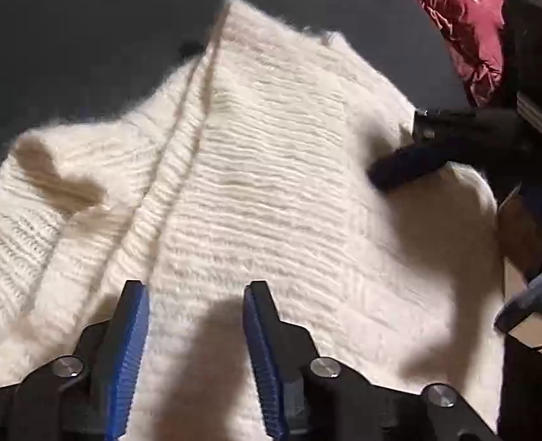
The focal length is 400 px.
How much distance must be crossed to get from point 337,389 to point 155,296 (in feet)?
0.237

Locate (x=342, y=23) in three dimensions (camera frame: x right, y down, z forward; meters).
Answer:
(0.077, -0.189, 0.351)

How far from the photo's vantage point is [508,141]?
0.195 m

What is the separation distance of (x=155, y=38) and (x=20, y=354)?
0.194 metres

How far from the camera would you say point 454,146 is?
0.199 meters

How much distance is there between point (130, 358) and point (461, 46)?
1.095 m

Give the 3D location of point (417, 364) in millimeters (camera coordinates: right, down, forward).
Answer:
(71, 68, 171)

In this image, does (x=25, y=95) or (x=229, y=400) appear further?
(x=25, y=95)

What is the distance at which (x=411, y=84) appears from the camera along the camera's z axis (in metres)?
0.371

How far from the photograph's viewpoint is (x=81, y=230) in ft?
0.424

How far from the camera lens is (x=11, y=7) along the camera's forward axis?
0.554 ft

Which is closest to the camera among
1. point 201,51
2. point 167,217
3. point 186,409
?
point 186,409

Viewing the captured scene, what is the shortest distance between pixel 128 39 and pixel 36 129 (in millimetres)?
88

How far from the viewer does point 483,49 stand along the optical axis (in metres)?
0.888

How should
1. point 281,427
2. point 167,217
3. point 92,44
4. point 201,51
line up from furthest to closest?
point 201,51 > point 92,44 > point 167,217 > point 281,427

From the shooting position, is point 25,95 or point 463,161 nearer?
point 25,95

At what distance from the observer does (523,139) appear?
0.194m

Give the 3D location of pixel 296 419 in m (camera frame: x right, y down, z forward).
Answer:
(0.007, 0.040, 0.073)

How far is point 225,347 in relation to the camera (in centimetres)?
12.6

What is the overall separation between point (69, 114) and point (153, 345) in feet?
0.388

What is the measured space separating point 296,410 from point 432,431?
2.9cm

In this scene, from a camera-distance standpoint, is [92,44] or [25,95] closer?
[25,95]

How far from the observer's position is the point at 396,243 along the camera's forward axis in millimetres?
193
